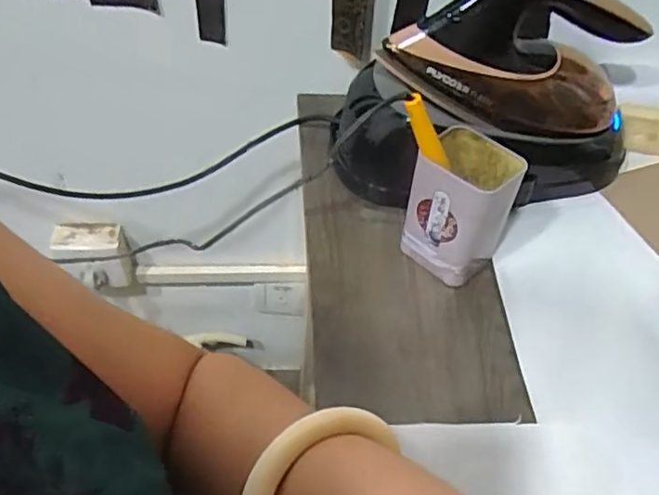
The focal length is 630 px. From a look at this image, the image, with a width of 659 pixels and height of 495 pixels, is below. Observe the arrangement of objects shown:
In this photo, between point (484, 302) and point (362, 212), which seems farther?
point (362, 212)

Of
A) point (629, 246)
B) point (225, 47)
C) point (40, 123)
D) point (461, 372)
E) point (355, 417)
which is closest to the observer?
point (355, 417)

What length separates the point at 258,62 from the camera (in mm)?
658

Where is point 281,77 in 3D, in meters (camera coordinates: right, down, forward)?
(-0.049, -0.176, 0.671)

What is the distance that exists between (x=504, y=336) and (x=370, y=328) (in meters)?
0.111

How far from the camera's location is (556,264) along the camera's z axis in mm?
563

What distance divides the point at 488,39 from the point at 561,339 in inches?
10.30

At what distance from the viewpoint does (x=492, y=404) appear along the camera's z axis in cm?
48.6

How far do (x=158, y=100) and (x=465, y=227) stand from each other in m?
0.367

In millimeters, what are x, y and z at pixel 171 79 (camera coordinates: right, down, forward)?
(-161, -171, 668)

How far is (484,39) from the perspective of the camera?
0.525 meters

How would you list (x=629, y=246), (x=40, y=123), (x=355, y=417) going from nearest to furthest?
(x=355, y=417) → (x=629, y=246) → (x=40, y=123)

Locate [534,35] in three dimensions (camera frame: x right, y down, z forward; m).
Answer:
(0.181, -0.186, 0.558)

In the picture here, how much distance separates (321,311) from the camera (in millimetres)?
510

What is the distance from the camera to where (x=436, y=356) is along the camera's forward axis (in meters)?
0.502

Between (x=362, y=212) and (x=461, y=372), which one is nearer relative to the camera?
(x=461, y=372)

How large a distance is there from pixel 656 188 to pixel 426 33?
1.085 ft

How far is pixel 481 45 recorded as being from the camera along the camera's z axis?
52.7 centimetres

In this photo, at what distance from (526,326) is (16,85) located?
0.574m

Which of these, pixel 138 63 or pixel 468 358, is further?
pixel 138 63

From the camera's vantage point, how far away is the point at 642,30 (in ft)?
1.809

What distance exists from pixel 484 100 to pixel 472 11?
0.235 ft

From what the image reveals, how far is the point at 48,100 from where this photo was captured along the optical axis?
700 millimetres
